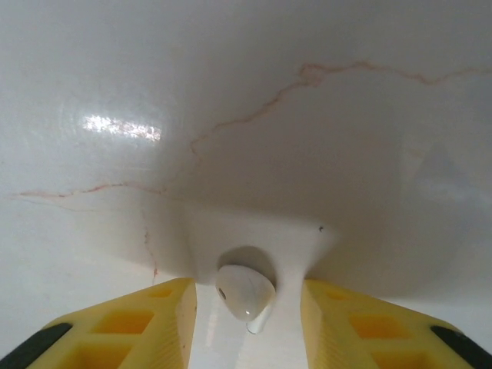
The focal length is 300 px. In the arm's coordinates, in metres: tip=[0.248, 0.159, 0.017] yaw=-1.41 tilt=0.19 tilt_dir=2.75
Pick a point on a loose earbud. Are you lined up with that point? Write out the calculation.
Loose earbud: pixel (244, 290)
Going straight down, the gripper lands at: (248, 292)
Offset right in the image ≈ -0.001 m
Offset up in the image ≈ 0.008 m
Image right, in the arm's axes = (cos(yaw), sin(yaw)) = (cos(-1.41), sin(-1.41)) = (0.160, -0.987)
Image up, in the arm's axes = (-sin(yaw), cos(yaw)) = (0.987, 0.160)
Move = offset right × image right + offset up × image up = -0.001 × (0.160, -0.987) + 0.008 × (0.987, 0.160) = (0.008, 0.002) m
Goal = tip + move = (0.248, 0.159) + (0.008, 0.002) = (0.256, 0.161) m
Length of the move = √(0.008² + 0.002²) = 0.008 m
Lined up (within 0.02 m)? 0.008 < 0.02, so yes
